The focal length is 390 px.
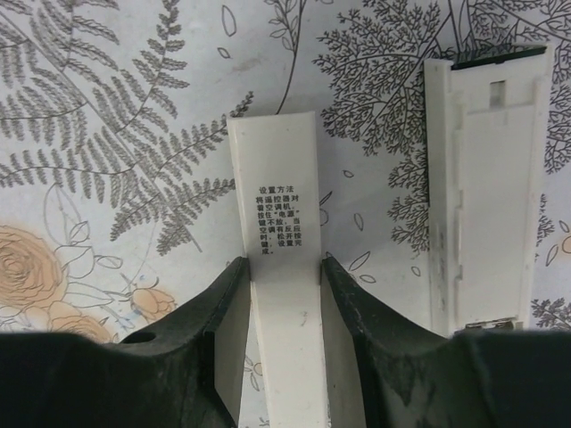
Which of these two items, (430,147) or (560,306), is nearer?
(430,147)

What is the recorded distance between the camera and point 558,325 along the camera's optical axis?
165 millimetres

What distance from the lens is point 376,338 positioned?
7.2cm

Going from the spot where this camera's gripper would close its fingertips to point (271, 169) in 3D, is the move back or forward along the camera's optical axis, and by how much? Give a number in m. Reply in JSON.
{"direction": "back", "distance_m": 0.019}

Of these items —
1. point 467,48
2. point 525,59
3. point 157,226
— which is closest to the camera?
point 525,59

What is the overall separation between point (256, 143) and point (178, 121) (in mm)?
29

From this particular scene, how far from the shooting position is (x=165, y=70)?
0.125 metres

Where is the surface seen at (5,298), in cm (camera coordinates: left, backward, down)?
(11.8, -16.1, 3.6)

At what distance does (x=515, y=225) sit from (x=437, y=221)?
23 millimetres

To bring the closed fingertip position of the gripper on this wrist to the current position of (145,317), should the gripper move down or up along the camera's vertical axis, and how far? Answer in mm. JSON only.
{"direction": "down", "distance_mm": 25}

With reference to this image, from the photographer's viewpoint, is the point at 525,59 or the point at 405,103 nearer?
the point at 525,59

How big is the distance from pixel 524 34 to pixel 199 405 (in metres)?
0.137

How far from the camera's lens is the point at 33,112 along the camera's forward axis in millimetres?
131

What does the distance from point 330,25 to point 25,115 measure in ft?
0.349

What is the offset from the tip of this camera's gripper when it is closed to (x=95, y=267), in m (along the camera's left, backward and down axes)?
(0.076, -0.006, 0.001)

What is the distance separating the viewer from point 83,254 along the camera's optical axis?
0.501ft

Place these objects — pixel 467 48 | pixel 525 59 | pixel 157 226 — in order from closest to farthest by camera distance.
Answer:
pixel 525 59 → pixel 467 48 → pixel 157 226

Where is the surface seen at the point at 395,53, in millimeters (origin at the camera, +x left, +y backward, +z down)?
(-35, -122, -51)

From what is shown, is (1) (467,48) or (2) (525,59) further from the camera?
(1) (467,48)

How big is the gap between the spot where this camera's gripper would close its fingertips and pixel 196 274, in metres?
0.037

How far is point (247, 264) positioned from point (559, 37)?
12.5 cm

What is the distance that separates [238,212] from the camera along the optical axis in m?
0.145

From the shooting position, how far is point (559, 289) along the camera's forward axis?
0.517ft

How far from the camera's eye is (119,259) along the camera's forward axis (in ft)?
0.504

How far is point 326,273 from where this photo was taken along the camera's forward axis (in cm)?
12.5

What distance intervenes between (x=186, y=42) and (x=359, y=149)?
6.6 centimetres

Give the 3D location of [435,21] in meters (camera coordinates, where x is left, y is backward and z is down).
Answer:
(-0.046, -0.119, -0.059)
